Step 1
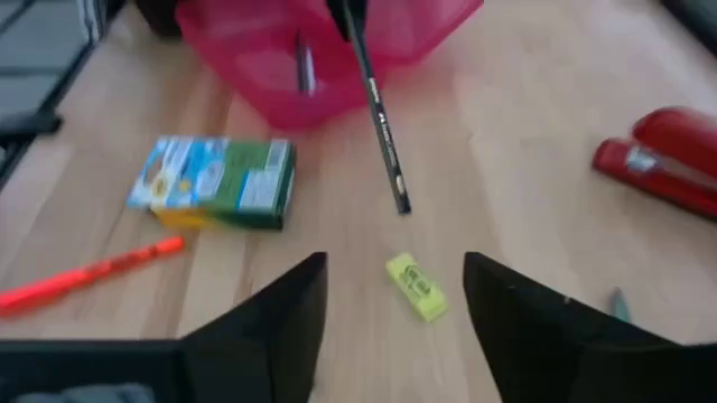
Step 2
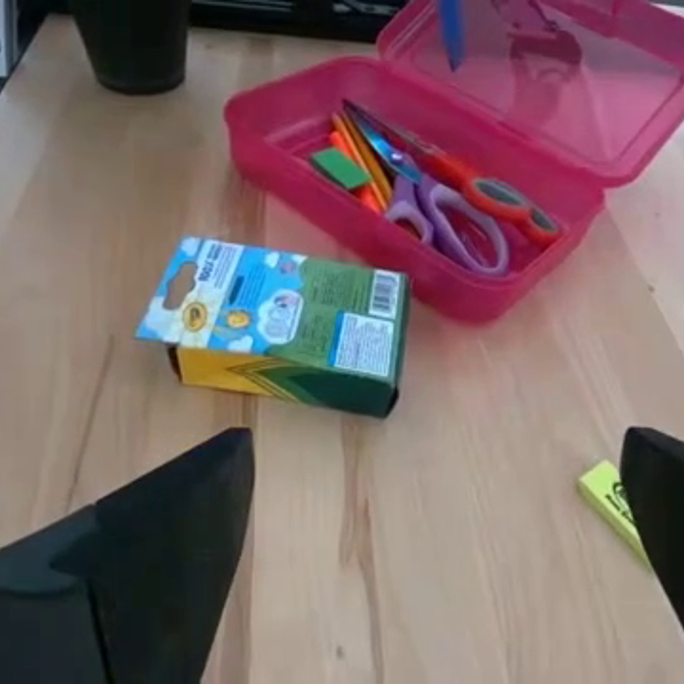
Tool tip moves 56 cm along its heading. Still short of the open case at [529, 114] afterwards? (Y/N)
N
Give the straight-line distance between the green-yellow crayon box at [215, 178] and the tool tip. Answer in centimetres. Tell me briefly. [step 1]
About 21.3 cm straight-line.
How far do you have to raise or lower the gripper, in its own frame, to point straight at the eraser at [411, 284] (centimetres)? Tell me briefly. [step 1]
Around 8.6 cm down, I think.
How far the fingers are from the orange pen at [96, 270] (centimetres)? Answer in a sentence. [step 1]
Distance is 25.3 cm.
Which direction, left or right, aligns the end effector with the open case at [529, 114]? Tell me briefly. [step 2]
Right, as far as I can tell.
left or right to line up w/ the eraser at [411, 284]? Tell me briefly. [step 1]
Going by the photo, right.
